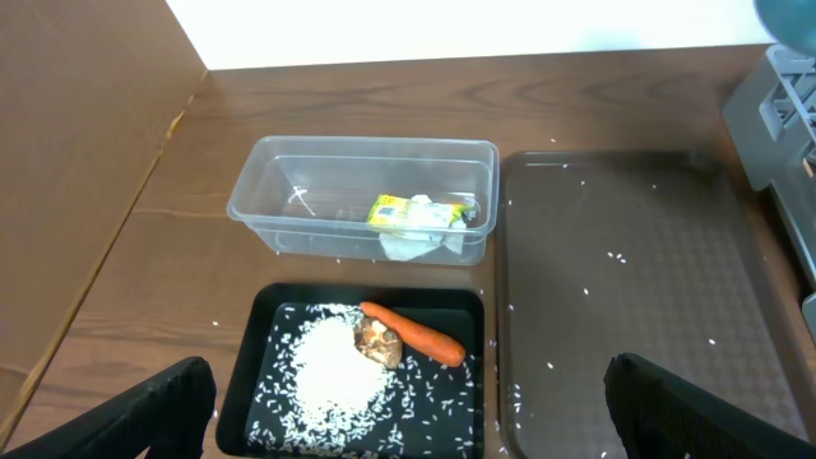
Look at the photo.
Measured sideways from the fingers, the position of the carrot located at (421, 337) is 1 cm right.
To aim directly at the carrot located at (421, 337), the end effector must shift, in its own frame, down.
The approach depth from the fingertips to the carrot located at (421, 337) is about 29 cm.
